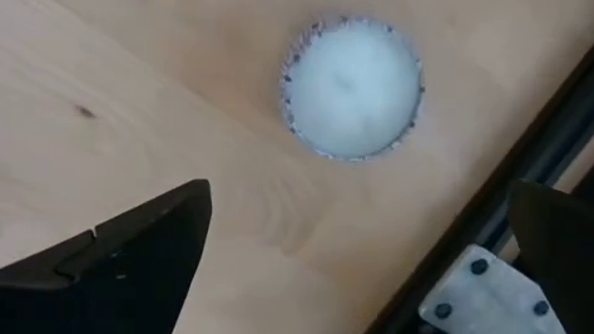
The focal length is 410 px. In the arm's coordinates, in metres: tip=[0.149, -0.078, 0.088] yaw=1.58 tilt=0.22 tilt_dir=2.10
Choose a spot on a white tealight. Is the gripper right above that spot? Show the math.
White tealight: pixel (354, 86)
Where the gripper would land: (314, 131)
Error right in the image ~ 0.017 m
Error up in the image ~ 0.019 m
Image right, in the arm's axes = (cos(yaw), sin(yaw)) = (cos(1.58), sin(1.58)) = (-0.009, 1.000)
Image up, in the arm's axes = (-sin(yaw), cos(yaw)) = (-1.000, -0.009)
Move = error right * image right + error up * image up = 0.017 * (-0.009, 1.000) + 0.019 * (-1.000, -0.009) = (-0.019, 0.017) m
New position = tip + move = (0.149, -0.078) + (-0.019, 0.017) = (0.130, -0.061) m
Distance to move = sqrt((-0.019)**2 + 0.017**2) = 0.025 m
Lined up (within 0.02 m)? 0.025 >= 0.02, so no
